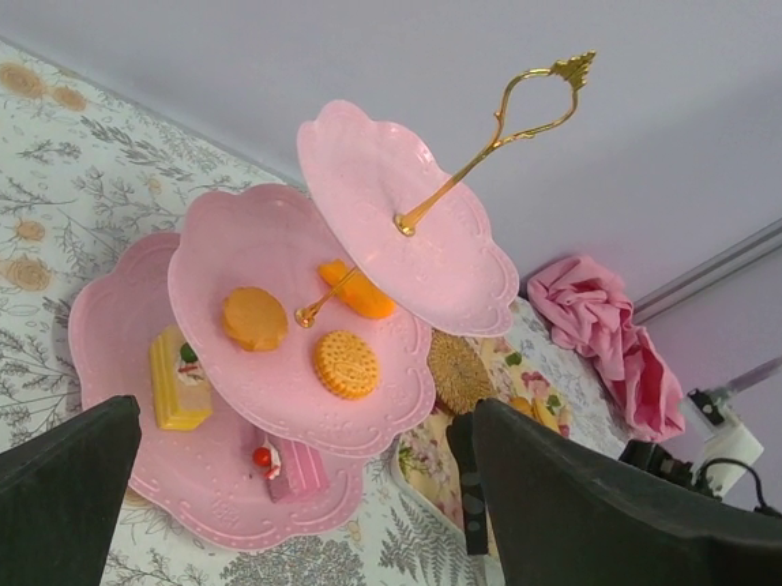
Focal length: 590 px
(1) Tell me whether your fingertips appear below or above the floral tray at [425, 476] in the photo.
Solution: above
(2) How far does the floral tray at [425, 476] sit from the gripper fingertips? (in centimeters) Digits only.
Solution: 41.5
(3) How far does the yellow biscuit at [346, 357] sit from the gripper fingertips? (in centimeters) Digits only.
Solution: 23.1
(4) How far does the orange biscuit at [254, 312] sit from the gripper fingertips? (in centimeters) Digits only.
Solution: 20.3
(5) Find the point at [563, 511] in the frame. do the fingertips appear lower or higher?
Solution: higher
